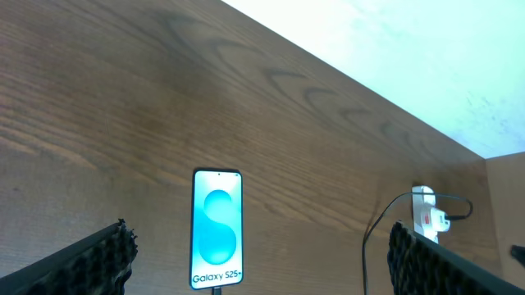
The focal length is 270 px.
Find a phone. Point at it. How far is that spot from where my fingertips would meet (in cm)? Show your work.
Where the fingertips would meet: pixel (261, 241), depth ≈ 9.5 cm
Phone: pixel (216, 247), depth ≈ 36.7 cm
Ahead = object depth - fingertip depth = 36.7 - 9.5 = 27.2 cm
Right of the fingertips ≈ -6.6 cm
Down from the fingertips ≈ 10.3 cm
Distance = √(ahead² + right² + down²) = √(27.2² + (-6.6)² + 10.3²) = 29.8 cm
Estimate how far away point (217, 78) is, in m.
0.441
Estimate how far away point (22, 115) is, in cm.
29.8
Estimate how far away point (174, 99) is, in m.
0.394
